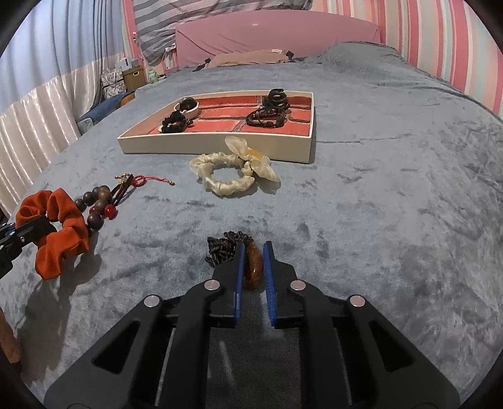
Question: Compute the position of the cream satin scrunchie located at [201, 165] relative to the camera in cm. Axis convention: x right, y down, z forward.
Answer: (-5.2, -3.6, 19.7)

